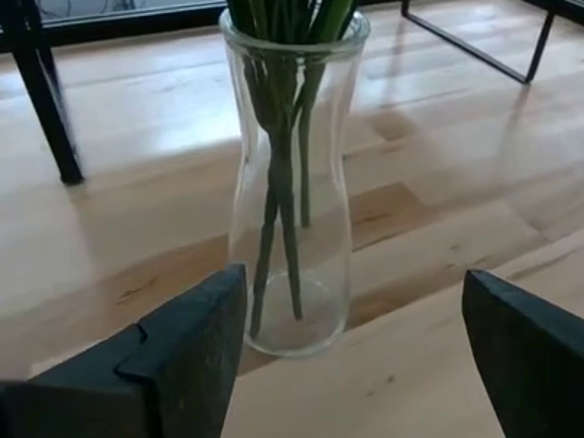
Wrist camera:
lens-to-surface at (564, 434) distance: 69 millimeters
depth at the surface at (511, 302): 85 millimeters
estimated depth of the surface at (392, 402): 199 millimeters
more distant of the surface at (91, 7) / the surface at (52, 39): the surface at (91, 7)
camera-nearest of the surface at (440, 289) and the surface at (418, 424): the surface at (418, 424)
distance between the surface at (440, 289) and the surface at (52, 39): 438 millimeters
